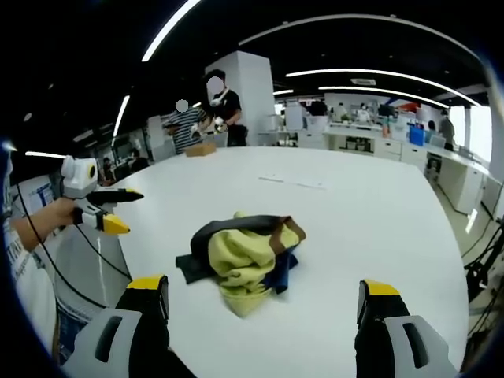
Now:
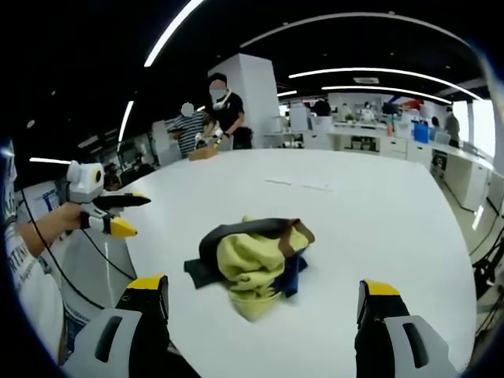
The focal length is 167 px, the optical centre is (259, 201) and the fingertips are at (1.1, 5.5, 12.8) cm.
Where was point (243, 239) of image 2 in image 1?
[234, 234]
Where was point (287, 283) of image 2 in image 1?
[278, 279]
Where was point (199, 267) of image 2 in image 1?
[191, 262]
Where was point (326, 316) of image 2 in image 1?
[317, 314]
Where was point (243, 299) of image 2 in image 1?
[234, 295]
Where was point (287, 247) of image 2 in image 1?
[278, 243]
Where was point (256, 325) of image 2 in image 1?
[246, 321]
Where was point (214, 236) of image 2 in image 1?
[206, 232]
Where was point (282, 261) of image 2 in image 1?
[272, 258]
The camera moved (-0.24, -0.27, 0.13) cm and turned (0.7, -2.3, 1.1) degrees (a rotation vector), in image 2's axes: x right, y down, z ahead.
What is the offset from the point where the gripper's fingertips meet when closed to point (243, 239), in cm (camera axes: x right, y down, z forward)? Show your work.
Match in image 1: (234, 234)
Lens distortion: small
Without the rotation = (234, 234) rotated by (-0.7, 2.3, -1.1) degrees = (241, 236)
Disparity in y = 236 - 239 = -3 px, too small to triangulate
Estimated depth ≈ 25.2 cm
Right of the camera = (x - centre x) · depth / focal length = (243 - 259) · 25.2 / 167 = -2.4 cm
Down from the camera = (y - centre y) · depth / focal length = (239 - 201) · 25.2 / 167 = 5.7 cm
From the fingertips = (right, down, depth) - fingertips = (-2.4, 5.7, 25.2) - (1.1, 5.5, 12.8) = (-3.5, 0.2, 12.4) cm
Between the fingers? no
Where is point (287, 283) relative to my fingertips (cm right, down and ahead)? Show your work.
Match in image 1: (278, 279)
Lens distortion: small
Without the rotation = (278, 279) rotated by (-0.7, 2.3, -1.1) degrees = (286, 281)
Disparity in y = 281 - 283 = -2 px, too small to triangulate
Estimated depth ≈ 22.6 cm
Right of the camera ≈ 4.2 cm
Down from the camera ≈ 12.1 cm
From the fingertips = (right, down, depth) - fingertips = (4.2, 12.1, 22.6) - (1.1, 5.5, 12.8) = (3.1, 6.6, 9.8) cm
Between the fingers? no
